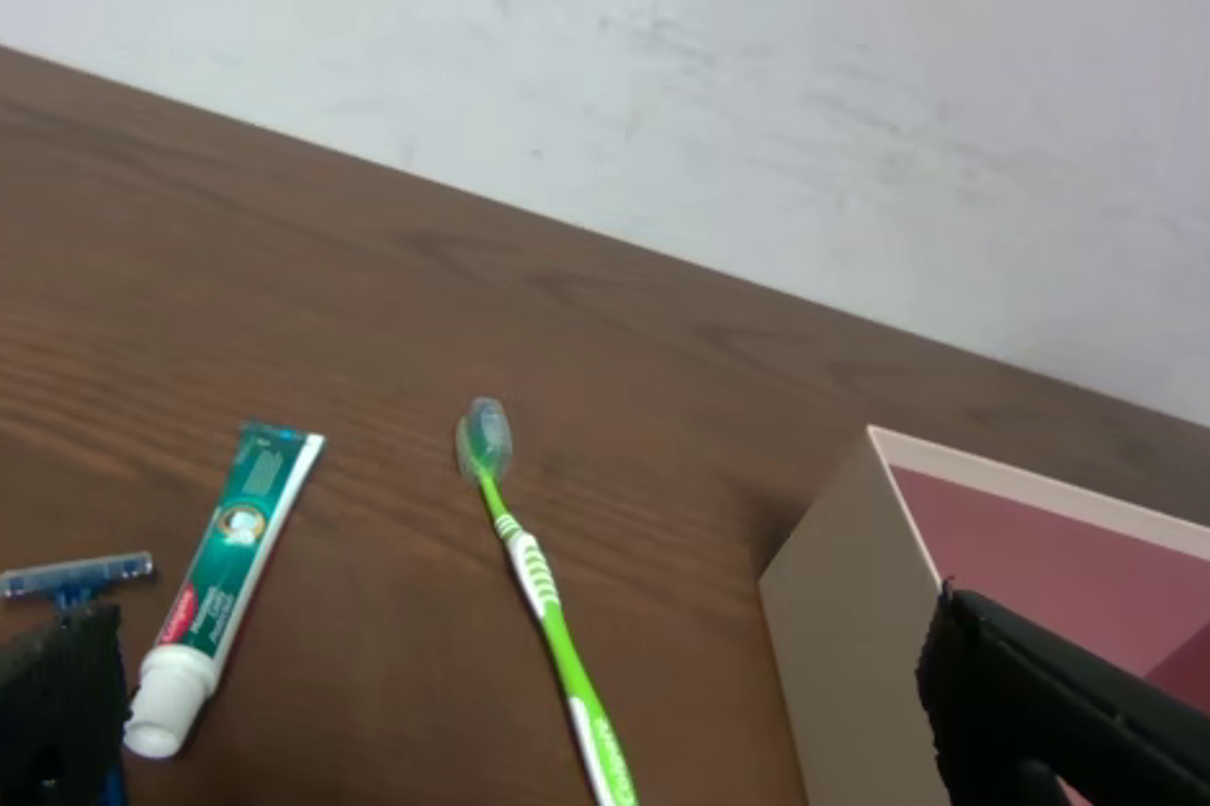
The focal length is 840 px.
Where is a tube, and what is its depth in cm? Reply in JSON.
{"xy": [276, 457], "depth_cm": 32.5}
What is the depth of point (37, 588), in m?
0.258
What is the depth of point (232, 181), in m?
0.522
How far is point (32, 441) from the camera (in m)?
0.309
